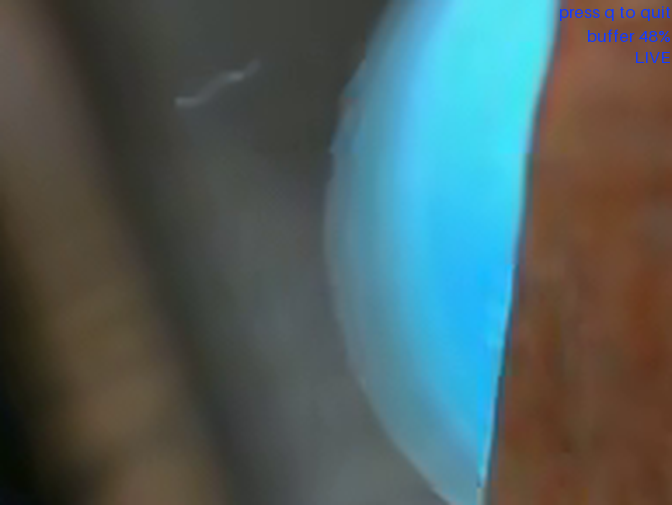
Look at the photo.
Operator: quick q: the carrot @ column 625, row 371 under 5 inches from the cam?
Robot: Yes
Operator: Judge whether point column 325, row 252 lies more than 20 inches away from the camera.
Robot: No
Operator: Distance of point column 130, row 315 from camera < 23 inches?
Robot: Yes
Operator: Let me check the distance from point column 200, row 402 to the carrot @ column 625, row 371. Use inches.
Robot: 7
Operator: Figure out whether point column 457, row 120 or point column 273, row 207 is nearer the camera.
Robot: point column 457, row 120
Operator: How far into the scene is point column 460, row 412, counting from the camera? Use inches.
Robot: 7
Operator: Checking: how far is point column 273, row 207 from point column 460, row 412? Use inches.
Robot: 3
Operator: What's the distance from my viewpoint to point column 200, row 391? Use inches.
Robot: 10
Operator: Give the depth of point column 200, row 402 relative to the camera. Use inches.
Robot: 10
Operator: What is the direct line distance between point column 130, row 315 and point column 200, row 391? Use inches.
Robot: 1
